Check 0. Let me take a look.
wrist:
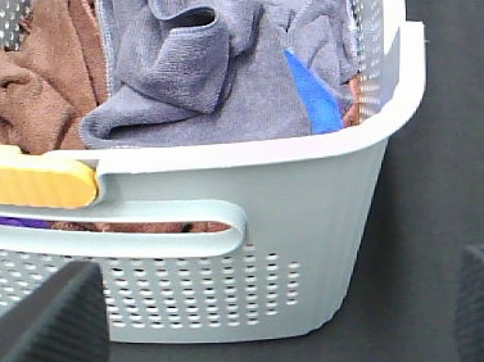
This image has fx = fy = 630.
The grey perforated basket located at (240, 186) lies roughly 11.8cm from the fingertips.
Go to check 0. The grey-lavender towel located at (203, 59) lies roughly 26.0cm from the fingertips.
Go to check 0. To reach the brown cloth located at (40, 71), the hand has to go left.
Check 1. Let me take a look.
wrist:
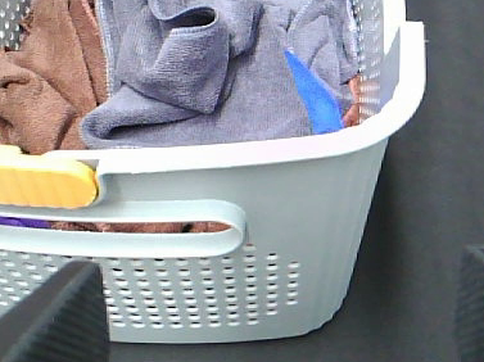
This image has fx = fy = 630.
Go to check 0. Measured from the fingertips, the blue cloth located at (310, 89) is 31.7cm away.
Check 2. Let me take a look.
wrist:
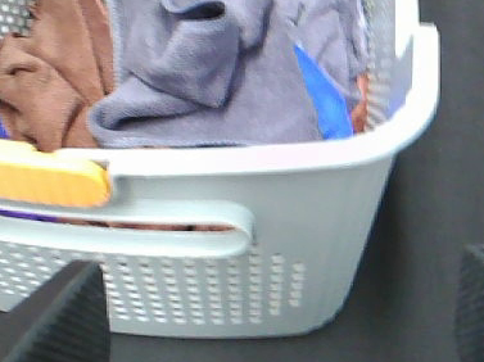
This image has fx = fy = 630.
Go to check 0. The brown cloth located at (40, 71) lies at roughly 42.2cm from the camera.
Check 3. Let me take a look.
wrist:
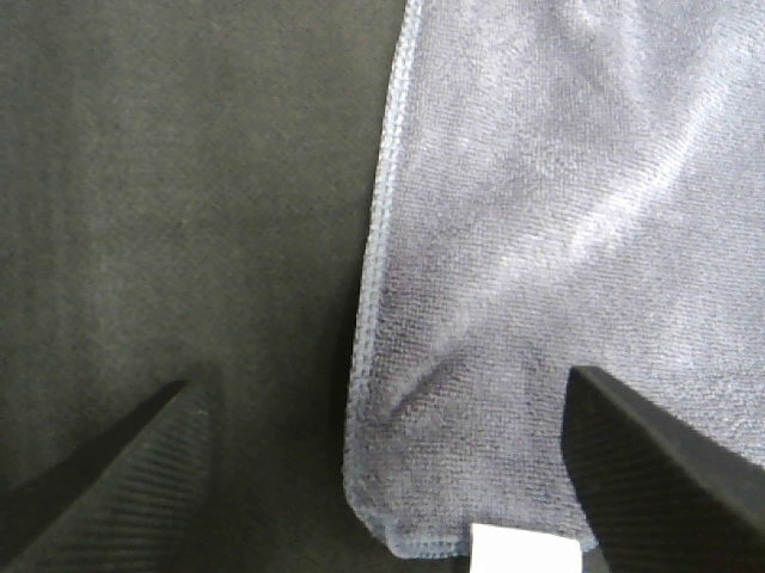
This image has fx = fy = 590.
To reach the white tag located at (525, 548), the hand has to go right.
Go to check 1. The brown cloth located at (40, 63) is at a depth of 42.7cm.
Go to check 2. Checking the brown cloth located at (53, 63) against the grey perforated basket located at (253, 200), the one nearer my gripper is the grey perforated basket.
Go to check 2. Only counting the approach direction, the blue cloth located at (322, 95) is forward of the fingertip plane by 30.5cm.
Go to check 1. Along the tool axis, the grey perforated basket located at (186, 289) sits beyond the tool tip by 15.9cm.
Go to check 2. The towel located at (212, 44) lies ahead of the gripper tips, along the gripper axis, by 25.4cm.
